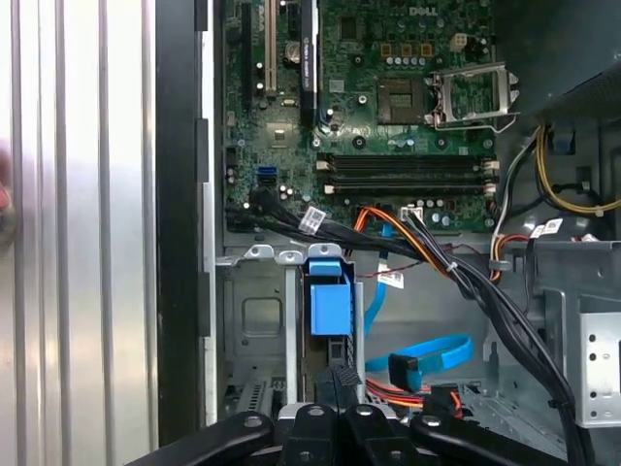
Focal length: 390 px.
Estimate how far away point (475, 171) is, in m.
0.339
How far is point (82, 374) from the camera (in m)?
0.353
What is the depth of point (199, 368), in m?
0.186
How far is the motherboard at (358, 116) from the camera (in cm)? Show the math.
Physical span ≈ 22.0 cm
Opposite edges: (225, 115), (477, 117)
Span in pixels = √((477 − 225)² + (117 − 115)²) = 252 px
Distance from the camera = focal length × physical span / span in pixels = 390 × 22.0 / 252 = 34.0 cm
